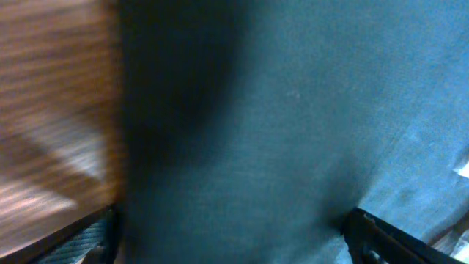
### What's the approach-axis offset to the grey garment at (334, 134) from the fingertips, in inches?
1.4in

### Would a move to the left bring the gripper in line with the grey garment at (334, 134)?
No

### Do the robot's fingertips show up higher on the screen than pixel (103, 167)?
No

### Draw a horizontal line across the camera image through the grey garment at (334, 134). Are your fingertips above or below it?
Below

